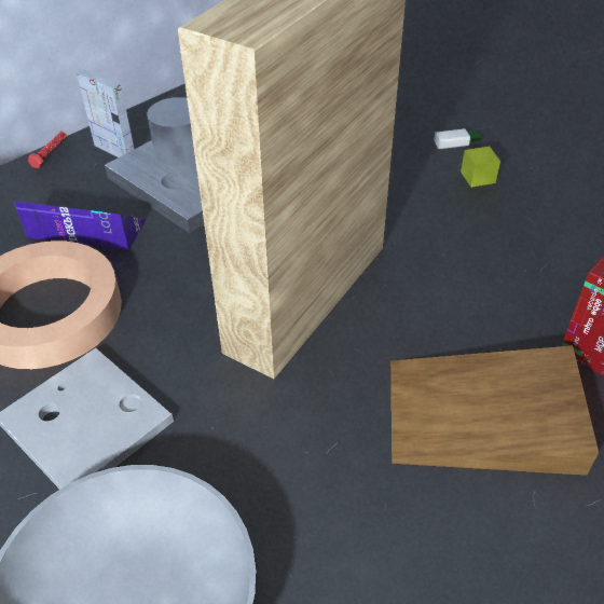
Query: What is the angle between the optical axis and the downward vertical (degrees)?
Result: 44
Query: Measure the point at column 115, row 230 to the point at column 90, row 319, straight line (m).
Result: 0.10
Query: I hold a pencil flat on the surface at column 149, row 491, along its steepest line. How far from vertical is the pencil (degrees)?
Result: 35
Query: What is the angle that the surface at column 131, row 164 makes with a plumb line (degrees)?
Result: 90
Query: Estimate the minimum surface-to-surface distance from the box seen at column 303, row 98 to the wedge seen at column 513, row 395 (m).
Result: 0.06
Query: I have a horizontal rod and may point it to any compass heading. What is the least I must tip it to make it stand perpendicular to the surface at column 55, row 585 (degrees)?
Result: 62
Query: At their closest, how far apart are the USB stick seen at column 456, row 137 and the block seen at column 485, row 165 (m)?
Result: 0.04
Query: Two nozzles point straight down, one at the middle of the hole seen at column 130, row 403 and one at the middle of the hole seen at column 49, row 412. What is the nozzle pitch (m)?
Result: 0.05
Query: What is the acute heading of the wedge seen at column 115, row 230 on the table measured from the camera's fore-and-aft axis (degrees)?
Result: 78
